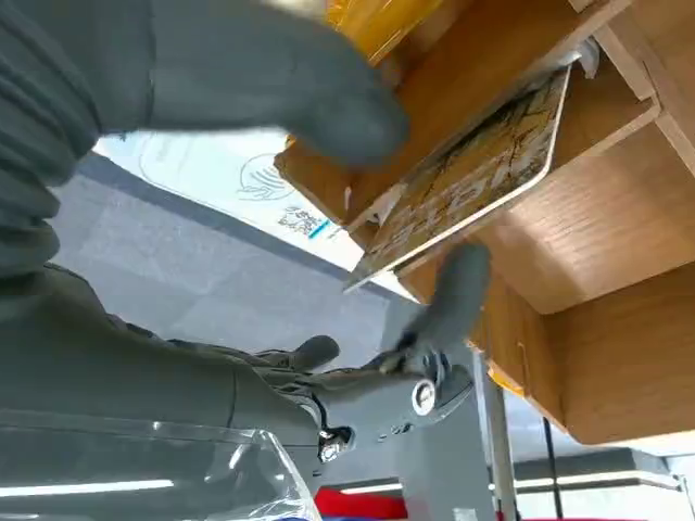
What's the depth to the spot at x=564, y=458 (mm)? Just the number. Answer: 4673
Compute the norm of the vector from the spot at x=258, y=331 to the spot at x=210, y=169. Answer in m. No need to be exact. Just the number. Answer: 2.21
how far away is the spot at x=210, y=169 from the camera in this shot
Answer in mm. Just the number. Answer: 222
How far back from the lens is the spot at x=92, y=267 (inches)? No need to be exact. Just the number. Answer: 75
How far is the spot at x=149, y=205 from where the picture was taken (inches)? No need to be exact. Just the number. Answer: 60
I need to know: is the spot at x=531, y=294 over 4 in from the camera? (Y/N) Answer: Y
